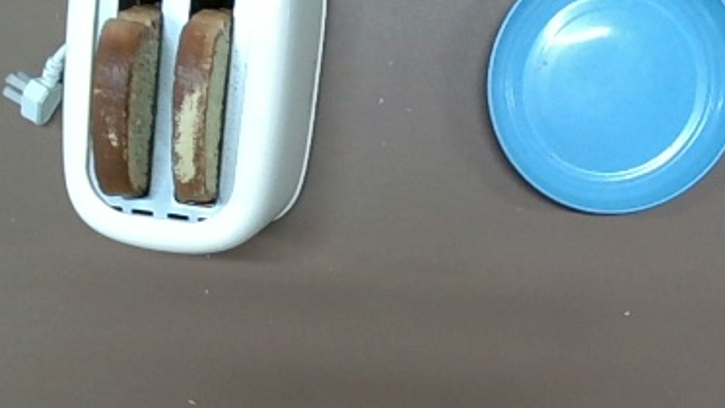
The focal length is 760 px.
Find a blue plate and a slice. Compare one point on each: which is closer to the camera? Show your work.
Blue plate: at (619, 55), depth ≈ 57.9 cm
Slice: at (127, 57), depth ≈ 39.1 cm
Depths: 39.1 < 57.9
Closer: slice
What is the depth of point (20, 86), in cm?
57.8
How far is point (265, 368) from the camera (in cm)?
64.5
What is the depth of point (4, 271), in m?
0.629
